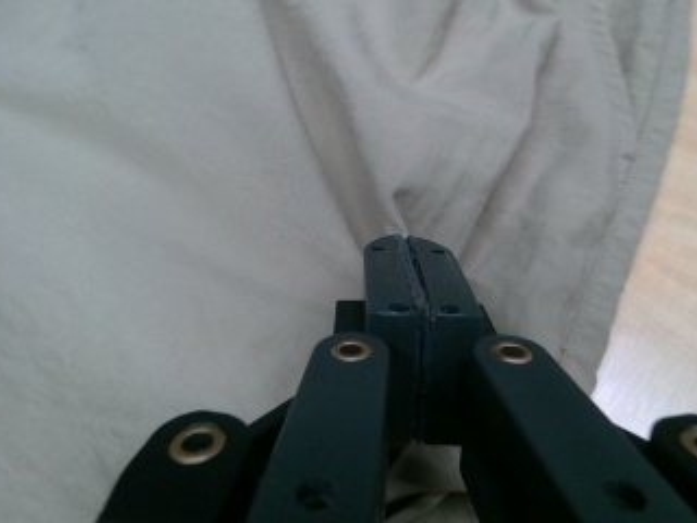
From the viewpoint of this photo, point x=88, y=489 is 3.9 inches away.
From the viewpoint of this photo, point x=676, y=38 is 6.2 inches away.
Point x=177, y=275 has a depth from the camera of 4.3 inches.
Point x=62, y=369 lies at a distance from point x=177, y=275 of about 1.4 inches.
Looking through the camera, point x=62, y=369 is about 4.4 inches away.
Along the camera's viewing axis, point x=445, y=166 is 4.8 inches out.
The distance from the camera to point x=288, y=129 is 5.1 inches.
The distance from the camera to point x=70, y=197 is 4.8 inches.
